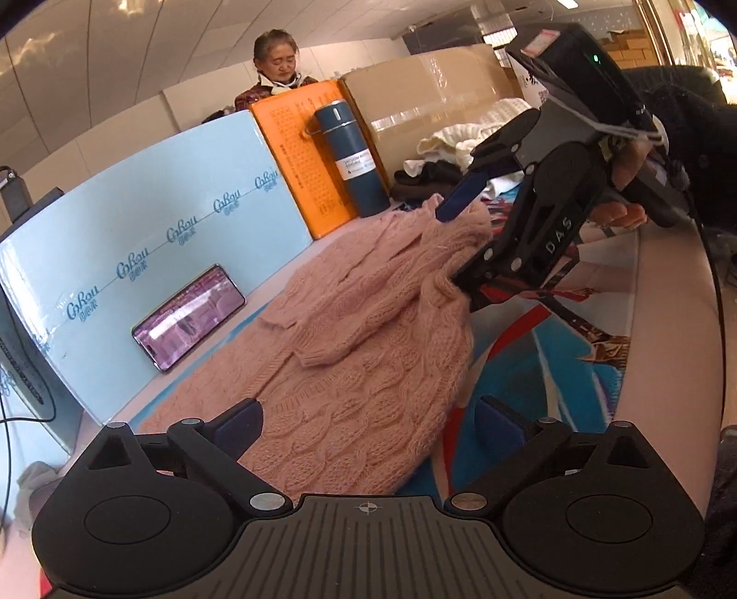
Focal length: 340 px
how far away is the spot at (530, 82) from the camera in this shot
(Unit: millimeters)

637

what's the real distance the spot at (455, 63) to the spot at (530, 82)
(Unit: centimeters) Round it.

20

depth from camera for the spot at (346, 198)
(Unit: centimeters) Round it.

65

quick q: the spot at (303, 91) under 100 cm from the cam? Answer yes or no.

yes

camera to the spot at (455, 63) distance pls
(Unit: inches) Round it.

24

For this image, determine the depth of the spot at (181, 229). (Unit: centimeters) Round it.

43

